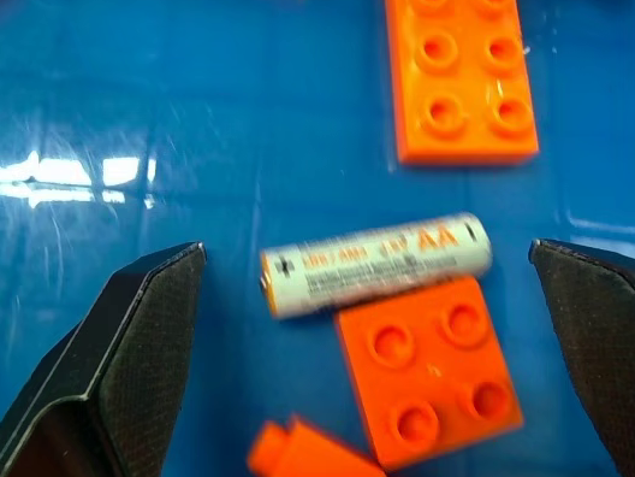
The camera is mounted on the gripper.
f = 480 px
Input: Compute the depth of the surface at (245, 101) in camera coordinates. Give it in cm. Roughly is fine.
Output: I'd estimate 11 cm.
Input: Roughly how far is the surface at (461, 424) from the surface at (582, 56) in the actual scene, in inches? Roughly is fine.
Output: The distance is about 4 in.
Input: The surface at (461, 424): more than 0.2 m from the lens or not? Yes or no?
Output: No.
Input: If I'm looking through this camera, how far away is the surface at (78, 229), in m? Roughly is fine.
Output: The depth is 0.10 m.
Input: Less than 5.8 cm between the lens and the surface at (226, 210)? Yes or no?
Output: No.
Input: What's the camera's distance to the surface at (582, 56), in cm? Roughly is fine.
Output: The camera is 13 cm from the surface at (582, 56).
